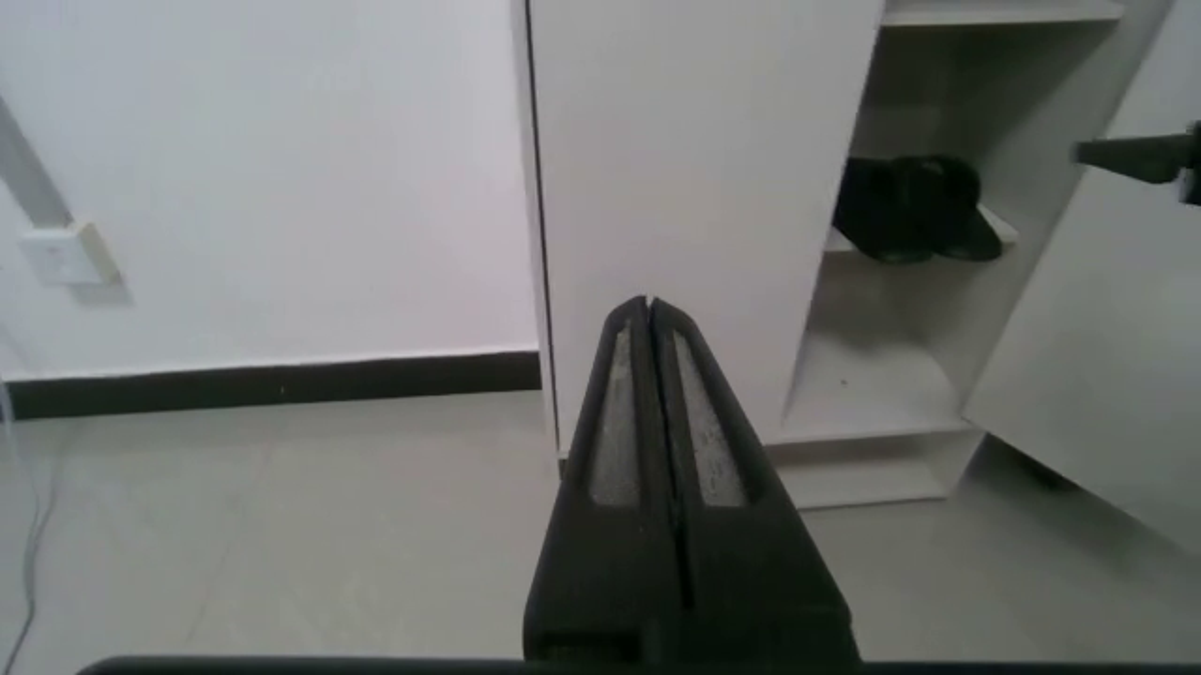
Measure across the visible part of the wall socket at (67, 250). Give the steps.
Real size ≈ 6.3 cm
Endpoints: (63, 228), (73, 283)
Apparent size = √((73 − 63)² + (283 − 228)²) = 56 px
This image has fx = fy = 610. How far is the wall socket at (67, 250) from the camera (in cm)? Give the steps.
Distance from the camera = focal length × real size ÷ apparent size = 610 × 6.3 ÷ 56 = 68.6 cm
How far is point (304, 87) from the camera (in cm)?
59.5
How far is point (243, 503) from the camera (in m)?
0.70
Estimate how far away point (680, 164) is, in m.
0.42
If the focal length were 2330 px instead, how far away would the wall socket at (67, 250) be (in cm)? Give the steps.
Distance from the camera = focal length × real size ÷ apparent size = 2330 × 6.3 ÷ 56 = 262.1 cm
